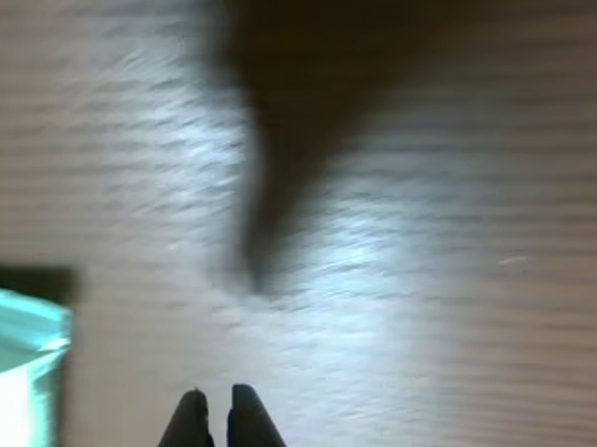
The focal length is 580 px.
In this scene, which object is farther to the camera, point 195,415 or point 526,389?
point 526,389

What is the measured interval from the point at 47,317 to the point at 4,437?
0.030 m

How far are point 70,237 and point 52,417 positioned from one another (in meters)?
0.066

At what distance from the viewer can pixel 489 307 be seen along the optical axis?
0.101 meters

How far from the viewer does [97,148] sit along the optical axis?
8.6cm

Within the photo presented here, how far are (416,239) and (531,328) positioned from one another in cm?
2.8

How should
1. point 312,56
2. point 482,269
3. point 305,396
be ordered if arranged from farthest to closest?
point 305,396, point 482,269, point 312,56

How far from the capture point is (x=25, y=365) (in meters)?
0.102

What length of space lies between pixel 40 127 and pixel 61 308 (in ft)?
0.123

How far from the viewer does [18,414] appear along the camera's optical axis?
10.8 centimetres

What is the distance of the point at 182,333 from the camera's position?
0.113 meters

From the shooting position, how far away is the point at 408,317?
0.105 metres

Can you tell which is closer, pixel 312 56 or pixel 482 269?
pixel 312 56

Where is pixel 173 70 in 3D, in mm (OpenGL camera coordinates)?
(-17, 21, -77)

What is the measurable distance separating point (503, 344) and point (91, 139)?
0.255ft

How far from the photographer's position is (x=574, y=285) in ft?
0.318

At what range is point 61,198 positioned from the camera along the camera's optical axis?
0.304 feet

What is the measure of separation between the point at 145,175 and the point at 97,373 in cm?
5.9

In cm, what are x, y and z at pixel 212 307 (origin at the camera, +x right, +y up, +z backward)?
(-1.6, -1.6, -10.7)

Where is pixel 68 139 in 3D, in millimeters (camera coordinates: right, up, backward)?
(-35, 13, -85)

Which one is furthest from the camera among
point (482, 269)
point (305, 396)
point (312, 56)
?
point (305, 396)

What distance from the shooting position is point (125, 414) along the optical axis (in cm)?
13.4
